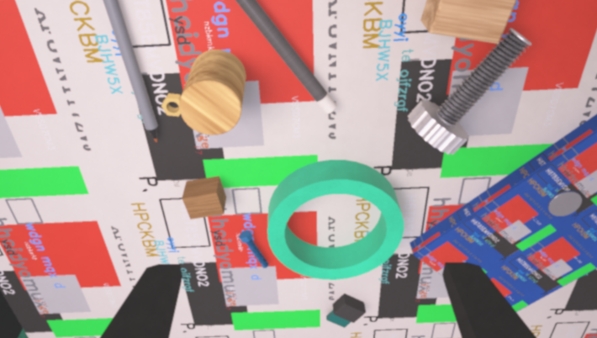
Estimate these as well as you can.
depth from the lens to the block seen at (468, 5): 27 cm
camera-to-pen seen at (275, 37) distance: 29 cm
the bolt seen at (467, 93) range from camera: 30 cm
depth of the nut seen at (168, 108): 32 cm
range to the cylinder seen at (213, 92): 27 cm
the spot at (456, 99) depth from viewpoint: 30 cm
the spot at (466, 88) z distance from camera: 30 cm
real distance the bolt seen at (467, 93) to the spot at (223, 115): 15 cm
